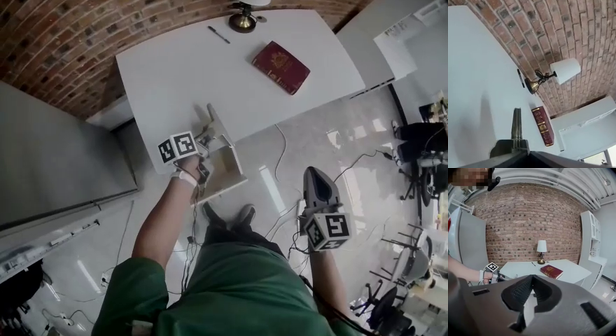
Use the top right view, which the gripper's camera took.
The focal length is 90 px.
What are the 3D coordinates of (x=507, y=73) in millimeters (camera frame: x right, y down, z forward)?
(-108, -52, 391)

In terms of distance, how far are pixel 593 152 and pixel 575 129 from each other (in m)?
0.840

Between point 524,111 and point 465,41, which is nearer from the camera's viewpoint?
point 465,41

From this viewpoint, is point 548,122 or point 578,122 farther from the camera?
point 578,122

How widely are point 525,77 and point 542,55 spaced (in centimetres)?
21.5

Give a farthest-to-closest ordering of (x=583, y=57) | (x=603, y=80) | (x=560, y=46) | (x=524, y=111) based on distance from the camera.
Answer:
(x=603, y=80) > (x=583, y=57) > (x=560, y=46) > (x=524, y=111)

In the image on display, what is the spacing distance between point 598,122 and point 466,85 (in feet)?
9.673

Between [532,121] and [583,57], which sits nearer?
[532,121]

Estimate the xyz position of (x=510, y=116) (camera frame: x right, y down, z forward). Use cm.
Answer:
(-6.5, 9.3, 23.6)

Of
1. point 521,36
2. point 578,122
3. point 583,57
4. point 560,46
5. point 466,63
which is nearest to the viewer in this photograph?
point 466,63

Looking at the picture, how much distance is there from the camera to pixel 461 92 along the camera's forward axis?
0.127 m

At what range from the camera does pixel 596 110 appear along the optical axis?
1.276 m

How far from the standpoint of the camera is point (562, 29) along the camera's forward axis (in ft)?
1.658

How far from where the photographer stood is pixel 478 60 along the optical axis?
0.224 metres

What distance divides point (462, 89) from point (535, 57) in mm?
539

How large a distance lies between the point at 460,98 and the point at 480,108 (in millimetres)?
43

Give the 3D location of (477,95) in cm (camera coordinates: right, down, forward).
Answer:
(-11.3, 2.0, 16.2)

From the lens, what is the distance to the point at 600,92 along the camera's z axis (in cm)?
128.0

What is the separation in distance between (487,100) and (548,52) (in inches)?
21.20

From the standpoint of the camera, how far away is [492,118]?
16.8 centimetres

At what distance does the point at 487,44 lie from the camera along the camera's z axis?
0.322 meters

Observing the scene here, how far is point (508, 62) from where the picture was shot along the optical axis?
0.476m

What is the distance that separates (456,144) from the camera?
0.073 m
